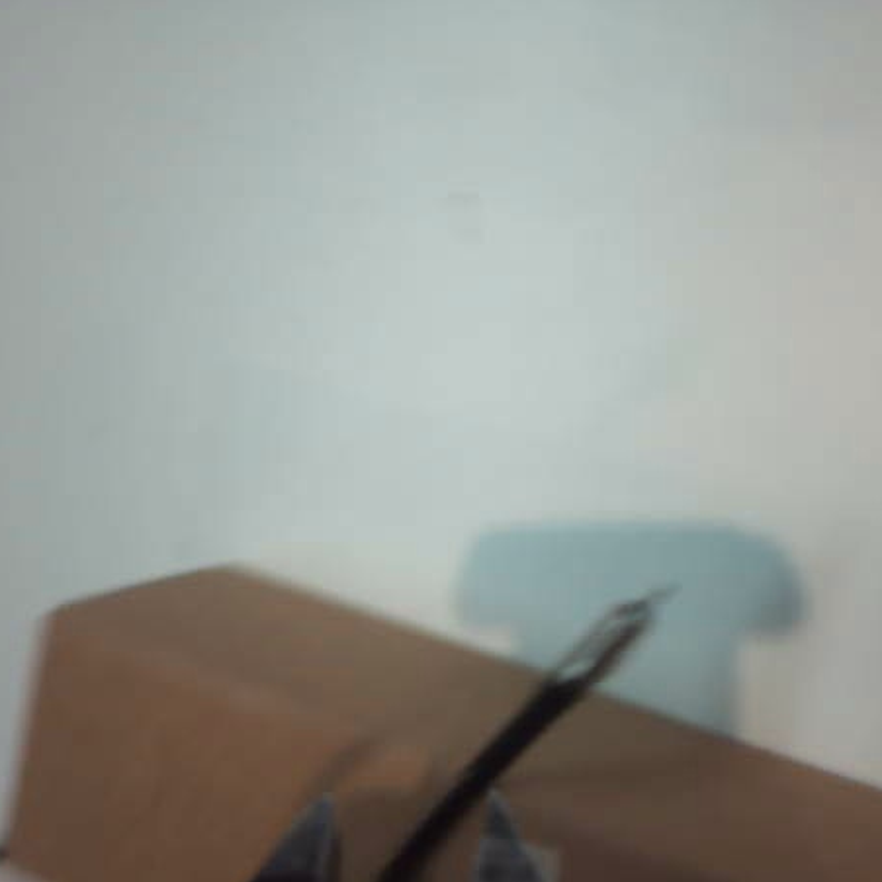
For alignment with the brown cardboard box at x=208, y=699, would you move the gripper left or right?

Left

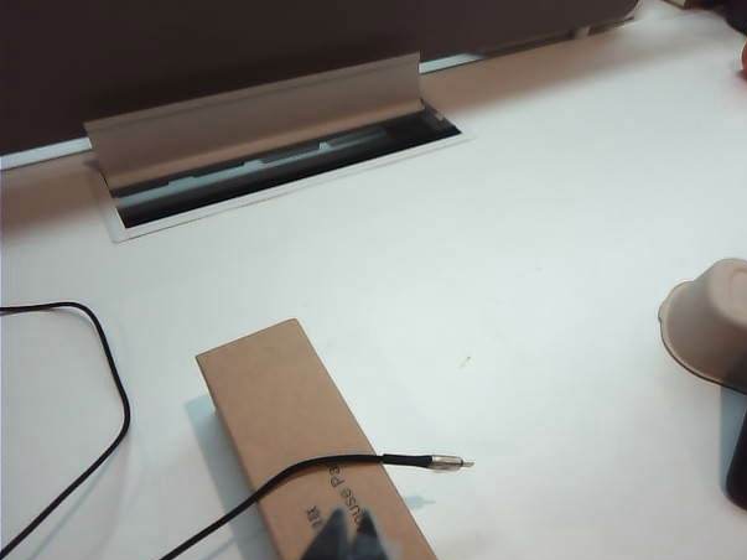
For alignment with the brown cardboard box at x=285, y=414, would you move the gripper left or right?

Left

